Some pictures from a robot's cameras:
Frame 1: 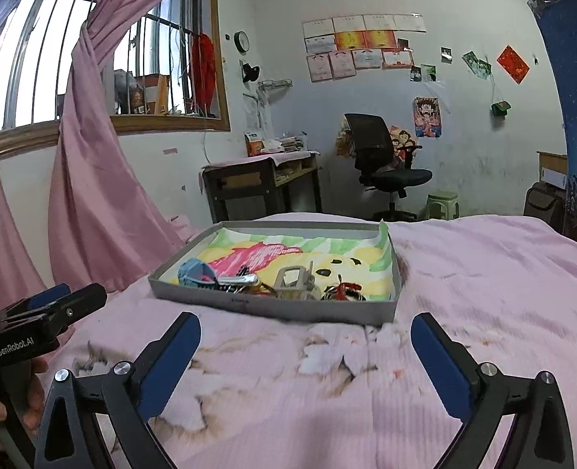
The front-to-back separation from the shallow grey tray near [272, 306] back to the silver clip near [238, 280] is 4.9 centimeters.
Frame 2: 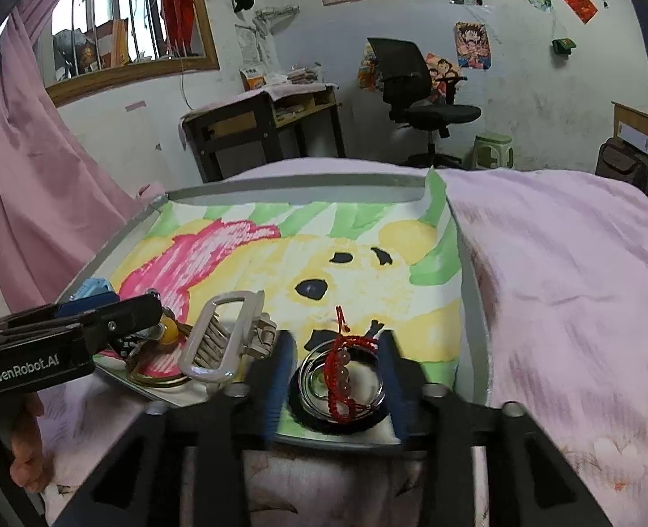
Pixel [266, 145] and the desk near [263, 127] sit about 6.9 centimeters from each other.
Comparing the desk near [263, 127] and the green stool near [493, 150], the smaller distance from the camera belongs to the desk.
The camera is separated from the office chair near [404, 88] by 131.5 centimeters.
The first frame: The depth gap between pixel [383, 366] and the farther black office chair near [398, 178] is 135.6 centimeters.
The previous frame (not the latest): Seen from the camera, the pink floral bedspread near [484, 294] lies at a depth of 25.2 centimeters.
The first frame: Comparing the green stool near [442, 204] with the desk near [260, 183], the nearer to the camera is the desk.
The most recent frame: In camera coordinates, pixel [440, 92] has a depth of 151.5 centimeters.
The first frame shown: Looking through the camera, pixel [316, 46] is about 182.3 centimeters away.
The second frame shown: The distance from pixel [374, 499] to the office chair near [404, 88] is 172.0 centimeters.
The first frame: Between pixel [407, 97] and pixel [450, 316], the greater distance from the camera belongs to pixel [407, 97].
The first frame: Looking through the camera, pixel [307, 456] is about 10.8 centimeters away.
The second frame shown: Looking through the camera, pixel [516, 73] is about 122.9 centimeters away.
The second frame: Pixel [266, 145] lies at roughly 91.3 centimeters from the camera.
